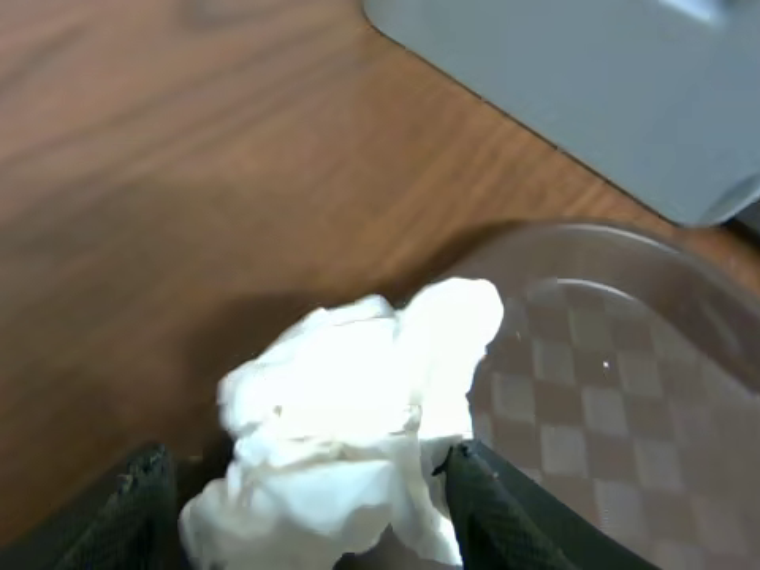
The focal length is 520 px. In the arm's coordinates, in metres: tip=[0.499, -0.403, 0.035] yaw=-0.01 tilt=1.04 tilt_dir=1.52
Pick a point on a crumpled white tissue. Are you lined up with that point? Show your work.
Crumpled white tissue: pixel (342, 414)
Where the gripper would land, going straight down: (303, 468)
Offset right in the image ≈ 0.007 m
Offset up in the image ≈ 0.009 m
Image right, in the arm's axes = (cos(yaw), sin(yaw)) = (cos(-0.01), sin(-0.01)) = (1.000, -0.010)
Image up, in the arm's axes = (-sin(yaw), cos(yaw)) = (0.010, 1.000)
Move = offset right × image right + offset up × image up = 0.007 × (1.000, -0.010) + 0.009 × (0.010, 1.000) = (0.007, 0.009) m
New position = tip + move = (0.499, -0.403) + (0.007, 0.009) = (0.506, -0.394) m
Length of the move = √(0.007² + 0.009²) = 0.011 m
Lined up (within 0.02 m)? 0.011 < 0.02, so yes
